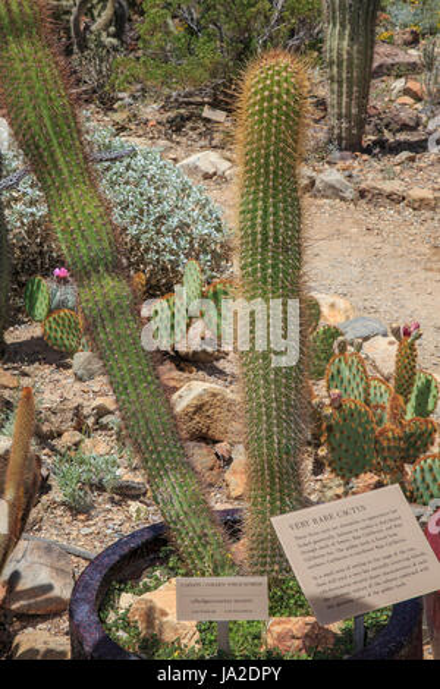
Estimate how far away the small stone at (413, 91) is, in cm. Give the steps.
Endpoints: (413, 79), (413, 99)
Real size ≈ 26.7 cm
Size in pixels = 99 - 79 = 20 px
Focal length ≈ 810 px
Depth = focal length * real size / size in pixels = 810 * 26.7 / 20 = 1081.3 cm
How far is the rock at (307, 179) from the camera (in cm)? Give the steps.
Endpoints: (306, 166), (306, 192)
Real size ≈ 26.1 cm
Size in pixels = 192 - 166 = 26 px
Depth = focal length * real size / size in pixels = 810 * 26.1 / 26 = 813.1 cm
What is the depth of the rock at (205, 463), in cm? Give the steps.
Endpoints: (195, 441), (217, 485)
Real size ≈ 21.5 cm
Size in pixels = sqrt((217 - 195)^2 + (485 - 441)^2) = 49 px
Depth = focal length * real size / size in pixels = 810 * 21.5 / 49 = 355.4 cm
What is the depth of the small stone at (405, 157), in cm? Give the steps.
Endpoints: (394, 159), (416, 155)
Real size ≈ 24.3 cm
Size in pixels = sqrt((416 - 394)^2 + (159 - 155)^2) = 22 px
Depth = focal length * real size / size in pixels = 810 * 24.3 / 22 = 894.7 cm
